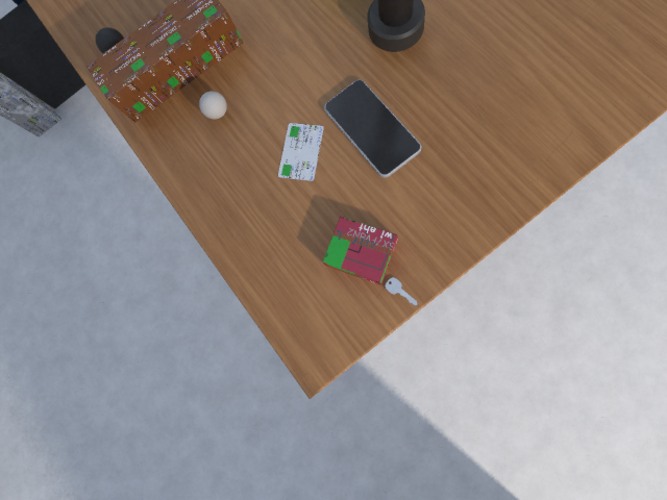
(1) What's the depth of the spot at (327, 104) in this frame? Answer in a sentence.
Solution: As far as I can tell, the spot at (327, 104) is 25.2in from the camera.
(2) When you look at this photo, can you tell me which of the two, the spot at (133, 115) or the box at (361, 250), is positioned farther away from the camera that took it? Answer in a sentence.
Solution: Of the spot at (133, 115) and the box at (361, 250), the more remote from the camera is the spot at (133, 115).
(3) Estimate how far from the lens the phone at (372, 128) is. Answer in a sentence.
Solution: From the lens, the phone at (372, 128) is about 24.4in away.
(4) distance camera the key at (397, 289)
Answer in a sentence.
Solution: The depth of the key at (397, 289) is 22.6in.
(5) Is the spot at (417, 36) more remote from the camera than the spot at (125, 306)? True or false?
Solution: False
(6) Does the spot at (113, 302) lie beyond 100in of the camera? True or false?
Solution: False
